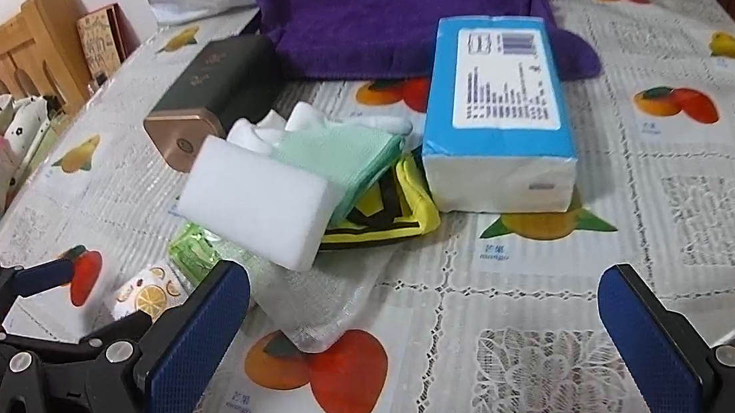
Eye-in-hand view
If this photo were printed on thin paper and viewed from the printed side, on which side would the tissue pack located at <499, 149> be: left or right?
right
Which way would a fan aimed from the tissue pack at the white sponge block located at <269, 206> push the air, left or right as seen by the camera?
left
